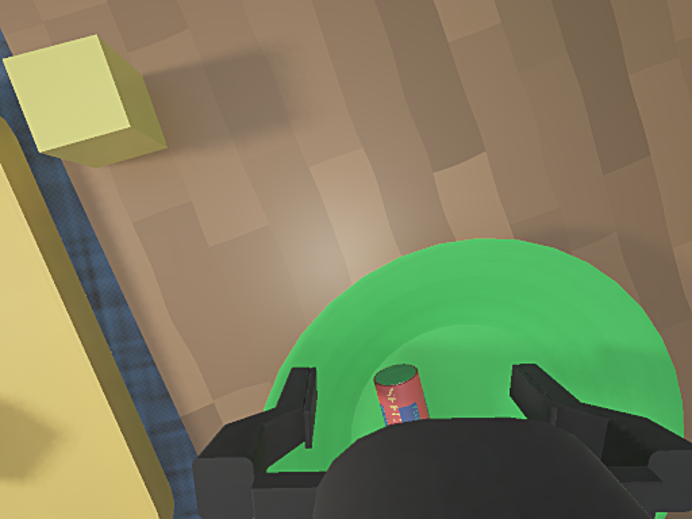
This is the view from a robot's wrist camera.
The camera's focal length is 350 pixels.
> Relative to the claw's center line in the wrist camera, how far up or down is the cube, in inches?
Moving 4.2 inches up aligns it.
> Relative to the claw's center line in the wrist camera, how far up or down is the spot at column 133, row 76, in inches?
Moving 4.8 inches up aligns it.
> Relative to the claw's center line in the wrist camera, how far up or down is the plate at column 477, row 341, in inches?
Moving 0.1 inches up aligns it.
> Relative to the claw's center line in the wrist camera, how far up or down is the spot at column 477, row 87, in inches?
Moving 4.9 inches up aligns it.
